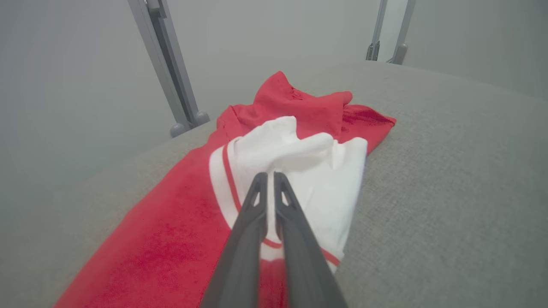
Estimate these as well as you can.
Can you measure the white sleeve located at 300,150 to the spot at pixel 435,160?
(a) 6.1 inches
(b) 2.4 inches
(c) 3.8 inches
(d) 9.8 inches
a
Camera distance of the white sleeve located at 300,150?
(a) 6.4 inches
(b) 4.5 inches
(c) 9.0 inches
a
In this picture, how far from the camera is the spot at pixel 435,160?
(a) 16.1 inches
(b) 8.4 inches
b
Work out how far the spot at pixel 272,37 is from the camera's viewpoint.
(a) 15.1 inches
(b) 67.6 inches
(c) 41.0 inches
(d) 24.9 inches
d
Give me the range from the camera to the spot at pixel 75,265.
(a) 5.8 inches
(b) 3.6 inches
a
